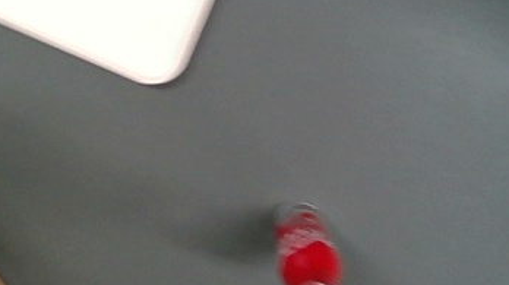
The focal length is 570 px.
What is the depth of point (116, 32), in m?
0.566
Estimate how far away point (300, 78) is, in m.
0.569
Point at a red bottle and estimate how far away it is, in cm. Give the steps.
Location: (307, 256)
Endpoints: (278, 269), (339, 264)
Apparent size = √((339 - 278)² + (269 - 264)²) = 61 px
True size ≈ 5.2 cm
Depth = focal length · true size / apparent size = 570 · 5.2 / 61 = 48.6 cm
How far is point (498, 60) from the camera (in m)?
0.561
